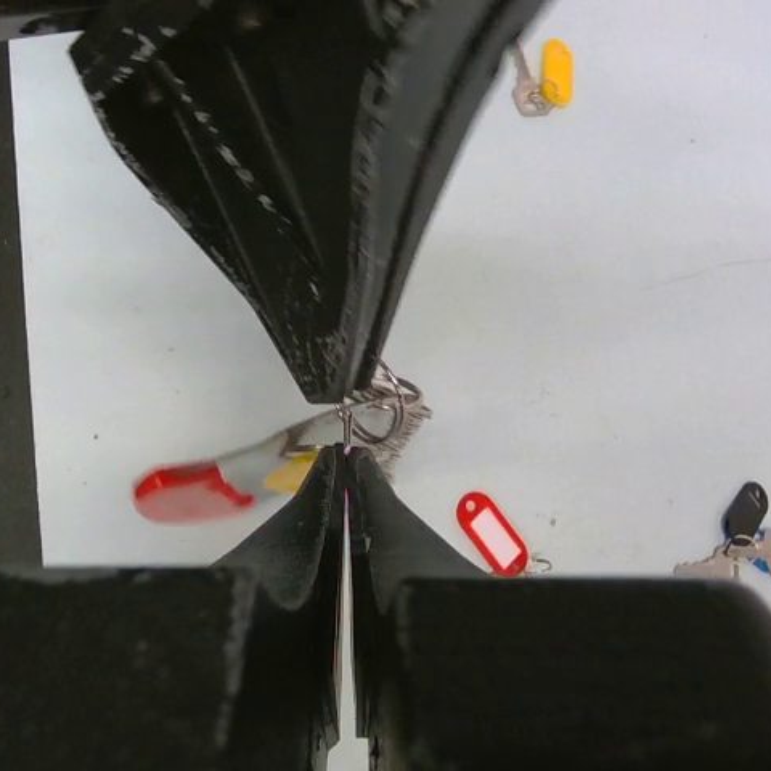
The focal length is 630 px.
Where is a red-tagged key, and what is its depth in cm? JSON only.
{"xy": [489, 529], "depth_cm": 31.8}
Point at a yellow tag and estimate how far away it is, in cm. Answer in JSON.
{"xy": [556, 71], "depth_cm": 38.5}
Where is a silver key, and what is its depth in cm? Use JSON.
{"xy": [527, 97], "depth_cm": 37.9}
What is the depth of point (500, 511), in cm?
32.7
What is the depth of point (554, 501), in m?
0.340
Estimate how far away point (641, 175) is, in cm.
40.6
